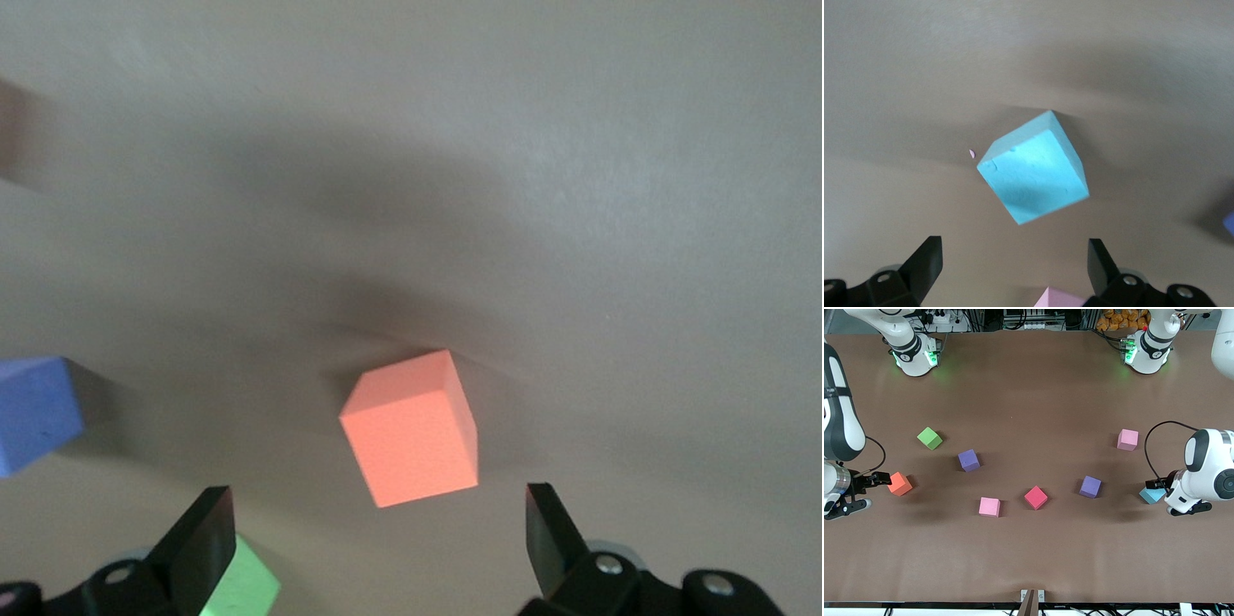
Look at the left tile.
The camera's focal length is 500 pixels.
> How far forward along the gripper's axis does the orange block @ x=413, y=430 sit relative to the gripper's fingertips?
10.1 cm
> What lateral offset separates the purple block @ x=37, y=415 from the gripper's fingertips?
24.1 cm to the left
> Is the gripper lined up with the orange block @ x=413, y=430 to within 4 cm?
Yes
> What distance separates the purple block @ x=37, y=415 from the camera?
33.0 cm
